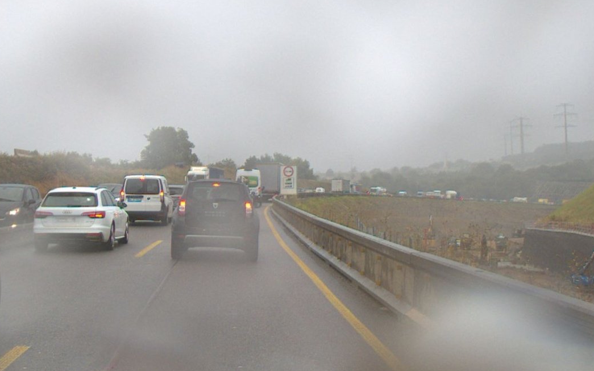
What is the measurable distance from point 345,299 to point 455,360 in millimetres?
4569

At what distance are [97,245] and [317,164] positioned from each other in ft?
148

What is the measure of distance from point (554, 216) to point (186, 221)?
1183 cm

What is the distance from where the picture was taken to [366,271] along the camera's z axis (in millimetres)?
14340

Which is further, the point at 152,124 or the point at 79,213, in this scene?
the point at 79,213

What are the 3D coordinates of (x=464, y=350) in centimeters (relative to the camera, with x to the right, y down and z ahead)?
(147, 139, 821)

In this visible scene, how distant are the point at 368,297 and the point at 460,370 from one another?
5938 mm

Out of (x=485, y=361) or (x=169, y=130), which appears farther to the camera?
(x=169, y=130)

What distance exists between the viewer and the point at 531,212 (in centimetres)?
685

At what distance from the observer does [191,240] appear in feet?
58.9

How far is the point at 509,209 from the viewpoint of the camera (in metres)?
8.46

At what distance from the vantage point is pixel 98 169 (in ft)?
65.1

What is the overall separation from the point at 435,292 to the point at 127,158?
943 cm

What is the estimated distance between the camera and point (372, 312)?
37.8 ft

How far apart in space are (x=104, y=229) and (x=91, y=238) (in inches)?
13.3

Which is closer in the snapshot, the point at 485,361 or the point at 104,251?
the point at 485,361

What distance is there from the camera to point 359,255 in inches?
597

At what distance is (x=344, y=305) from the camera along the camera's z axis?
12.1 m

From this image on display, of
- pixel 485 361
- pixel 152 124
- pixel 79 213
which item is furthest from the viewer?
pixel 79 213

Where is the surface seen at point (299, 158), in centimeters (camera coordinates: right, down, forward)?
(13, -179, 6465)

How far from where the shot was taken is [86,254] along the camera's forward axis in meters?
19.8

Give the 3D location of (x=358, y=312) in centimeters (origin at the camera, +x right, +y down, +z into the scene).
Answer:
(84, 167, 1270)

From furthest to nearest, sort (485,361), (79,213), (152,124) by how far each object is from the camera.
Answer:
(79,213), (152,124), (485,361)
